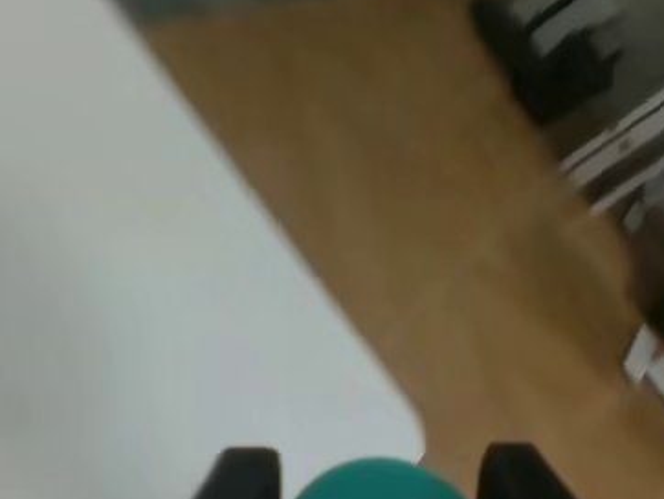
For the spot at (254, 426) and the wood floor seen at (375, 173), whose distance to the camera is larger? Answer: wood floor seen at (375, 173)
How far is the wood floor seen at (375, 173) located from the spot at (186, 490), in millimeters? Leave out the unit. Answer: 2170
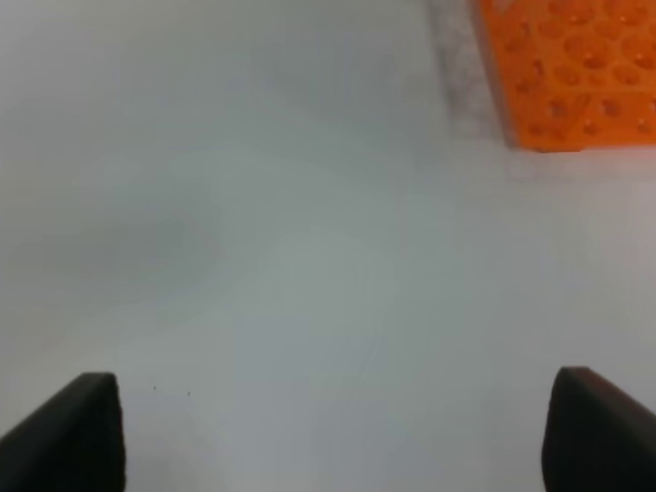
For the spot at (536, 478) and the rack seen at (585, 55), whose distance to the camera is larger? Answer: rack seen at (585, 55)
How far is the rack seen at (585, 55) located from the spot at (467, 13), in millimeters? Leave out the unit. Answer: 105
